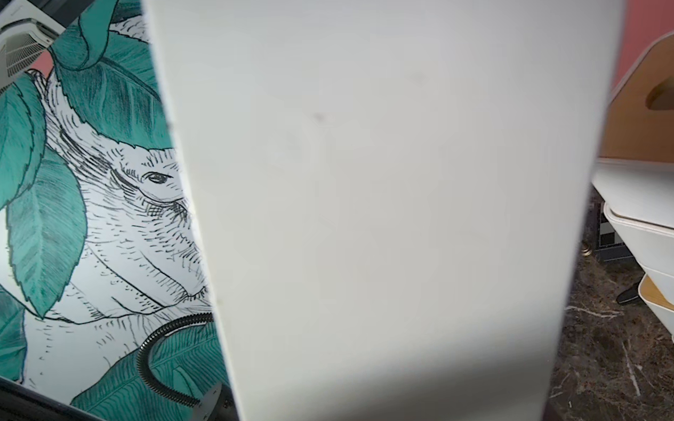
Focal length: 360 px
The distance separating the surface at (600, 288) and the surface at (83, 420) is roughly 97.8 centimeters.
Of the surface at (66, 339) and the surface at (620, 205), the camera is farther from the surface at (66, 339).
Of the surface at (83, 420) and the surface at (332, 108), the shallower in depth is the surface at (332, 108).
